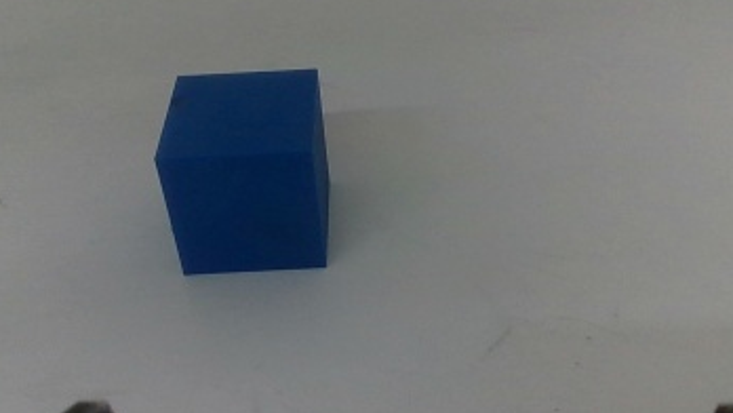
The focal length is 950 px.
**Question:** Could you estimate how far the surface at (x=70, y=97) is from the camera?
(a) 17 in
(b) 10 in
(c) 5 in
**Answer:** a

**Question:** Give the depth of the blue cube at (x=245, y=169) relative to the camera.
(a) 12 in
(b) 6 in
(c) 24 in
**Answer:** a

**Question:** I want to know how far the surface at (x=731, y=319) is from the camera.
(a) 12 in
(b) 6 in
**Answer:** a

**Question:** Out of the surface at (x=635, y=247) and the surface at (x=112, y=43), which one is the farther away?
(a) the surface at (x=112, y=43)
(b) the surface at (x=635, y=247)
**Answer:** a

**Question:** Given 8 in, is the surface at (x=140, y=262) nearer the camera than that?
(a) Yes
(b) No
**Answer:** b

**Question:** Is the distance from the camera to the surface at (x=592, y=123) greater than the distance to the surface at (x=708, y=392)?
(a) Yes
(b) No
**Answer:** a

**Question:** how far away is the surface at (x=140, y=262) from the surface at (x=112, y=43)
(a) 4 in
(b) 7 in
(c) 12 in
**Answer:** b

